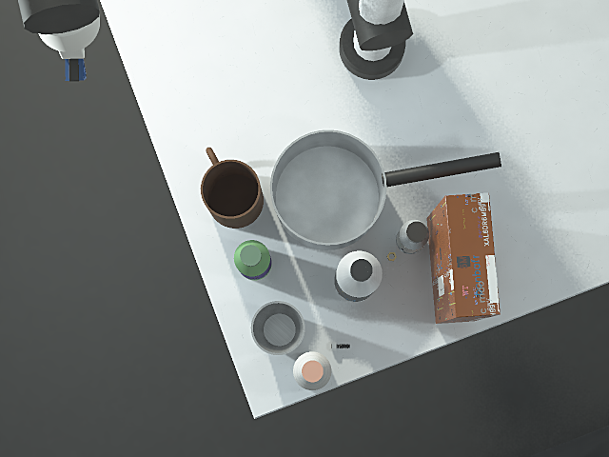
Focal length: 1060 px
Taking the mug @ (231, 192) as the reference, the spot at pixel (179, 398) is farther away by 0.82 m.
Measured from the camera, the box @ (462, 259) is 1.40 m away.
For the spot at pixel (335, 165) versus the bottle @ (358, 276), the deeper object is the spot at pixel (335, 165).
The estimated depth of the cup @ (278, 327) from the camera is 1.61 m.
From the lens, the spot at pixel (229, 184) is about 1.64 m away.
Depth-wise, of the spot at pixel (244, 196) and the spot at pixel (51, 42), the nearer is the spot at pixel (51, 42).
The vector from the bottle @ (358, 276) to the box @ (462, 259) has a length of 0.14 m.
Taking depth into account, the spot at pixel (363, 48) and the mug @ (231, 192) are 0.31 m apart.
